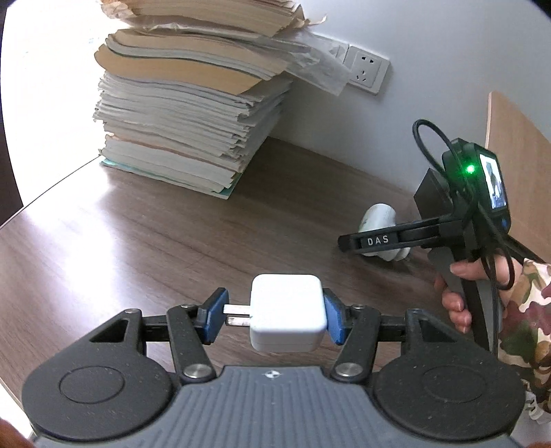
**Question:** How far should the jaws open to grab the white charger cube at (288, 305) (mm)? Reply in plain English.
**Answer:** About 39 mm across.

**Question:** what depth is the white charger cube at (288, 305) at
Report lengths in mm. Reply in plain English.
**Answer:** Approximately 130 mm.

